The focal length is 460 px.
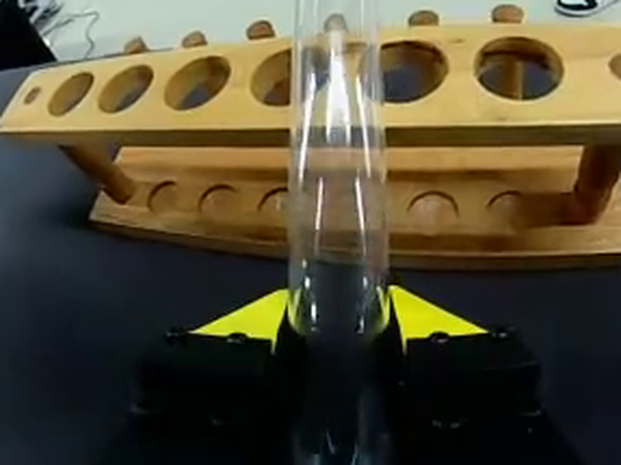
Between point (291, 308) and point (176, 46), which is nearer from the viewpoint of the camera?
point (291, 308)

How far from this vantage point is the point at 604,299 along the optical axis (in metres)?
0.139

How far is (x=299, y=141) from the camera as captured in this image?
89 millimetres

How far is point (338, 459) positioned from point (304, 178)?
64 mm

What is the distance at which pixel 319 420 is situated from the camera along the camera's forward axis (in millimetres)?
96

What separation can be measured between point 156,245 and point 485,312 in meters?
0.147

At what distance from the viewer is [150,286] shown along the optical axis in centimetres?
20.1

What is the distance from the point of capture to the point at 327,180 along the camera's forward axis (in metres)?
0.088

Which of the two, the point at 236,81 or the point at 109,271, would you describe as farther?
the point at 109,271

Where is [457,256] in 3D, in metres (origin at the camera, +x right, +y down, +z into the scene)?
(0.051, 0.010, 0.156)

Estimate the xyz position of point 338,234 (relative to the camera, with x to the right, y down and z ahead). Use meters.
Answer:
(0.005, 0.000, 0.089)

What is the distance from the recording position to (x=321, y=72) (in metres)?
0.085

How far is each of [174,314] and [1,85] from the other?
347mm

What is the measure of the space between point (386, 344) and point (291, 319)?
0.069ft

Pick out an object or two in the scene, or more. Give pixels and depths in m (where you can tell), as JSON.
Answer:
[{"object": "wooden rack", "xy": [555, 89]}, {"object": "test tube", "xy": [338, 184], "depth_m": 0.088}]

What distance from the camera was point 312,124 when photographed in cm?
8.7

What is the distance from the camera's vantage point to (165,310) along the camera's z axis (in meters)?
0.193

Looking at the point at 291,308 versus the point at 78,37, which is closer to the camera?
the point at 291,308
